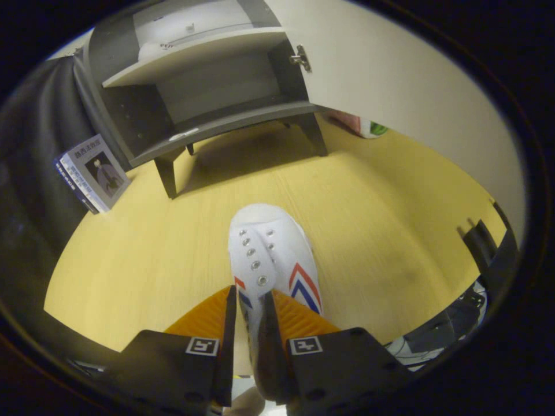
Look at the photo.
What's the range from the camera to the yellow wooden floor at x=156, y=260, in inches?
9.6 inches.
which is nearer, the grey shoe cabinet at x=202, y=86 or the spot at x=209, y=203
The spot at x=209, y=203.
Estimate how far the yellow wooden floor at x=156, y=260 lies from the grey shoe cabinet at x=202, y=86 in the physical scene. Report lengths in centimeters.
54.0 centimeters.
